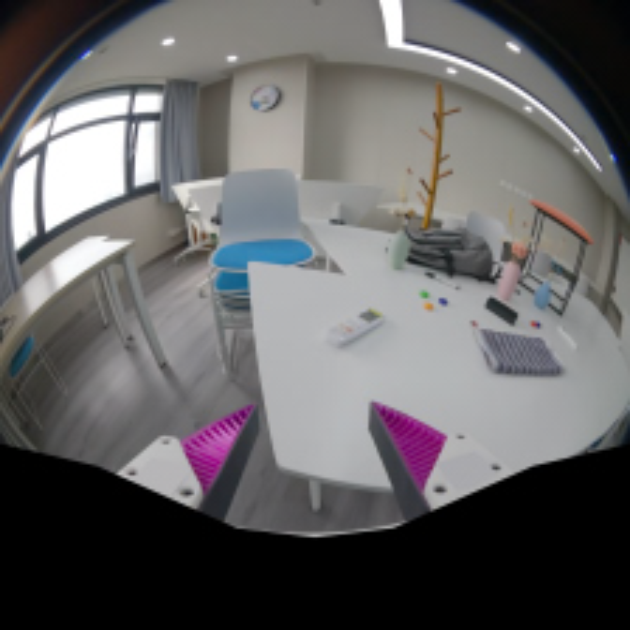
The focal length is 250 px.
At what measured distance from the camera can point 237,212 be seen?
1145 mm

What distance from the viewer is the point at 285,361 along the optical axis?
1.538 feet

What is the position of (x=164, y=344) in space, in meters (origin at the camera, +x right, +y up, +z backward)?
(-1.121, -0.226, -1.574)

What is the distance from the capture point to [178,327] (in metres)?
1.744

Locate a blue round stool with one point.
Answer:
(262,260)

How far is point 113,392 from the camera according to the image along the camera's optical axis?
113.1cm

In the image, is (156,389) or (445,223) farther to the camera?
(445,223)

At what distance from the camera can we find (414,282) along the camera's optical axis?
2.613ft

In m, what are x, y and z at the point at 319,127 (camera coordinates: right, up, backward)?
(0.045, 2.209, -2.301)

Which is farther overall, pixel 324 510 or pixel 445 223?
pixel 445 223

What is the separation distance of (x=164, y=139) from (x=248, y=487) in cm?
331.5

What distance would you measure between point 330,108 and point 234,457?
3216mm

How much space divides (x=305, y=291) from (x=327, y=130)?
2.643 meters

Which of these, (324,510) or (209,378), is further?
(209,378)

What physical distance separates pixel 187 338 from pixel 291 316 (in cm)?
139.6

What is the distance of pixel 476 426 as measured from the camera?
0.338 metres

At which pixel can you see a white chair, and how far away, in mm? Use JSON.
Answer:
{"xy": [260, 203], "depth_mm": 1156}

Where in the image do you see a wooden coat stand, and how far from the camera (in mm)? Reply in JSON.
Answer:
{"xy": [434, 142], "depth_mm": 1056}

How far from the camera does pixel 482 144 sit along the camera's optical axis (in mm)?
1829

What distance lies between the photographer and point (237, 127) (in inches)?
84.59

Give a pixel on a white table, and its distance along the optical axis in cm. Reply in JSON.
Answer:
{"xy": [423, 381], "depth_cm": 43.5}
